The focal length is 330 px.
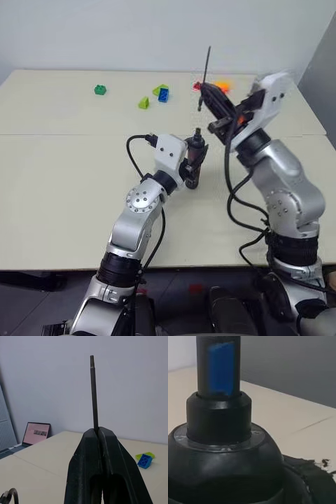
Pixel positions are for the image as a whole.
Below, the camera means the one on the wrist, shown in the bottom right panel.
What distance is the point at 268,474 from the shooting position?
0.250ft

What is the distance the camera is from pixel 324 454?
18.34 inches

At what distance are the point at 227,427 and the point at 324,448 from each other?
42.4 centimetres

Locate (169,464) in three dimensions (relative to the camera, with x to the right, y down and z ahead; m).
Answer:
(-0.019, 0.011, 0.074)

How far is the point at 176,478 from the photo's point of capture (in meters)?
0.07

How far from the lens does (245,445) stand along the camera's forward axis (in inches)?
3.04

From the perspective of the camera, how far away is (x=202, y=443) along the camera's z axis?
0.250 ft

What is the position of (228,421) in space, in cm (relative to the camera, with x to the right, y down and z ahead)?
(-0.5, 0.0, 7.5)

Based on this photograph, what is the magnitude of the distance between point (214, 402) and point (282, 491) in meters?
0.03

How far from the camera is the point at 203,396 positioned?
0.08 metres

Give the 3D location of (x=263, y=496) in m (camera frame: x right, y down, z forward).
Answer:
(0.003, 0.018, 0.076)

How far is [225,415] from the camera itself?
7.5 centimetres

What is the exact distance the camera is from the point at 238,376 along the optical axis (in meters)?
0.08

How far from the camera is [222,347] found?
7.3 cm
